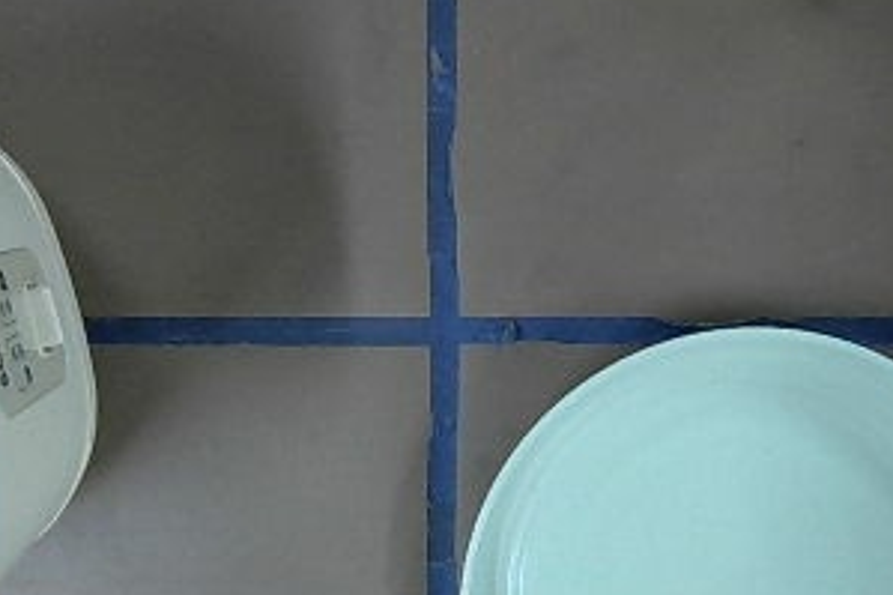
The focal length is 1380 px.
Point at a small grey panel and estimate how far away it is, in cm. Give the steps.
Location: (4, 336)
Edges: (0, 251), (39, 395)
Size in pixels = sqrt((39 - 0)^2 + (395 - 251)^2) = 149 px
True size: about 4.3 cm
Distance from the camera = focal length * true size / size in pixels = 1380 * 4.3 / 149 = 39.8 cm
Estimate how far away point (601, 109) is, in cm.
48.3
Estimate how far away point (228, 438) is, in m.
0.49
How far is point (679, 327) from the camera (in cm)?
49.4
